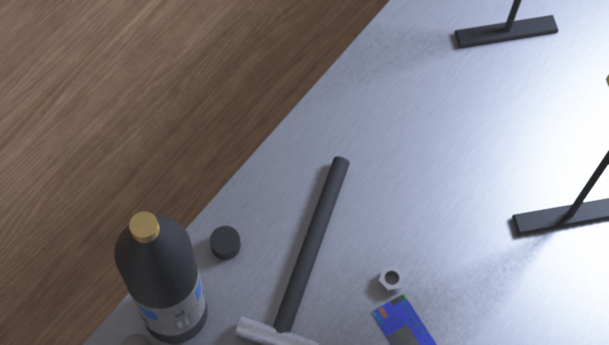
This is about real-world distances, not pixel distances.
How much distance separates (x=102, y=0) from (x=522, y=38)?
1.262 m

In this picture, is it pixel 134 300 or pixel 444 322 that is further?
pixel 444 322

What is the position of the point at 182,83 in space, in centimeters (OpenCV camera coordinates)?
(-29.3, -21.4, 228.9)

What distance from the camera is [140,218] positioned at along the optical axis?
101.3 centimetres

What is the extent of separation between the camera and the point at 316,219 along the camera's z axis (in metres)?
1.325

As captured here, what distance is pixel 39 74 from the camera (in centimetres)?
229.5

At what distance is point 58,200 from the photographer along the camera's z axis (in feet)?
7.062

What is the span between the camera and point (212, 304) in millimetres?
1296

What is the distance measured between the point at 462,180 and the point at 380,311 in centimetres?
23.5

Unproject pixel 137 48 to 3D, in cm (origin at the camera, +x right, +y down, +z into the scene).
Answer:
(-41.0, -30.4, 233.0)

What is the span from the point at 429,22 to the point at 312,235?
1.368 ft

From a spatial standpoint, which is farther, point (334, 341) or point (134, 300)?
point (334, 341)

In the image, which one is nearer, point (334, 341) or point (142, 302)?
point (142, 302)

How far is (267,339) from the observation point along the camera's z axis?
1.251 meters

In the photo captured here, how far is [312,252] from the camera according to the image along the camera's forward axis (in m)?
1.304

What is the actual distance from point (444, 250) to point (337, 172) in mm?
186

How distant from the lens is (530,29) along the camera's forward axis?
1483 millimetres
